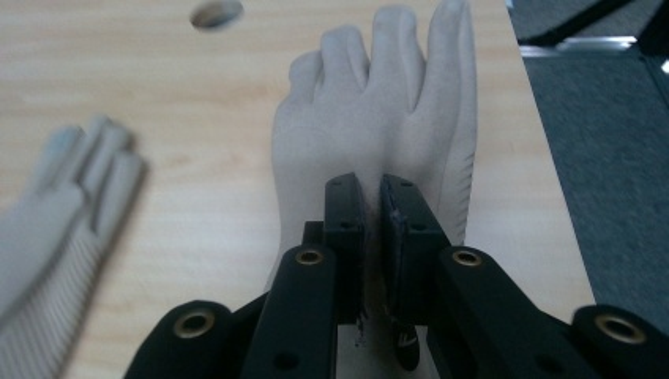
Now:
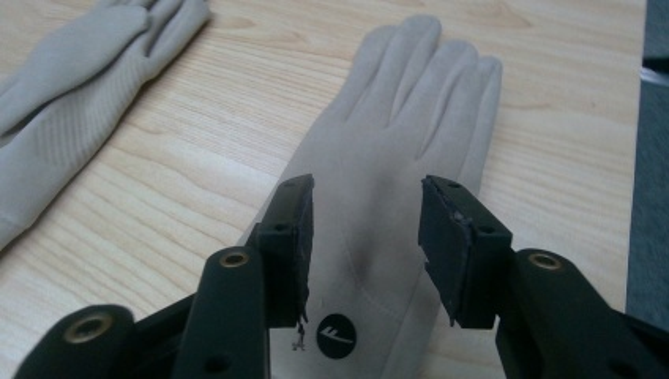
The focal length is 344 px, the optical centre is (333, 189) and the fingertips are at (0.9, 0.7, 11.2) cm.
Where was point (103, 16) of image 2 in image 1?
[39, 212]
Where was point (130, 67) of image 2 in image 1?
[79, 250]
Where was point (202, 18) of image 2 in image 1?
[138, 169]
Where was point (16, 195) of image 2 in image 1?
out of view
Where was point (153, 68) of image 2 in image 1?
[104, 240]
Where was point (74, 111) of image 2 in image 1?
[33, 319]
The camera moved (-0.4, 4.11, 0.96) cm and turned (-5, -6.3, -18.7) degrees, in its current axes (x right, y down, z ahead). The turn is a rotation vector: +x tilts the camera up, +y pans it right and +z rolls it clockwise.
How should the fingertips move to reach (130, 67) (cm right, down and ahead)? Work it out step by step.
Match in image 1: (79, 250)
Lens distortion: small
Without the rotation = (79, 250) rotated by (5, 6.3, 18.7) degrees = (132, 144)
Shift in y = 144 − 67 = 77 px
Pixels from centre = 144 − 189 = -45 px
Depth = (focal length × move down − pixels from centre × move ahead) / shift = (344 × 4.11 − (-45) × 0.96) / 77 = (1413.84 − (-43.2)) / 77 = 1457.04 / 77 = 18.9 cm
Right of the camera = (x − centre x) × depth / focal length = (130 − 333) × 18.9 / 344 = -11.2 cm
Down from the camera = (y − centre y) × depth / focal length = (67 − 189) × 18.9 / 344 = -6.7 cm
From the fingertips = (right, down, depth) − fingertips = (-11.2, -6.7, 18.9) − (0.9, 0.7, 11.2) = (-12.1, -7.4, 7.7) cm
Is that point where the fingertips would close? no
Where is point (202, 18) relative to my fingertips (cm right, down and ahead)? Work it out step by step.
Match in image 1: (138, 169)
Lens distortion: small
Without the rotation = (138, 169) rotated by (5, 6.3, 18.7) degrees = (202, 87)
Shift in y = 87 − 18 = 69 px
Pixels from centre = 87 − 189 = -102 px
Depth = (focal length × move down − pixels from centre × move ahead) / shift = (344 × 4.11 − (-102) × 0.96) / 69 = (1413.84 − (-97.92)) / 69 = 1511.76 / 69 = 21.9 cm
Right of the camera = (x − centre x) × depth / focal length = (202 − 333) × 21.9 / 344 = -8.3 cm
Down from the camera = (y − centre y) × depth / focal length = (18 − 189) × 21.9 / 344 = -10.9 cm
From the fingertips = (right, down, depth) − fingertips = (-8.3, -10.9, 21.9) − (0.9, 0.7, 11.2) = (-9.2, -11.6, 10.7) cm
Is that point where the fingertips would close? no
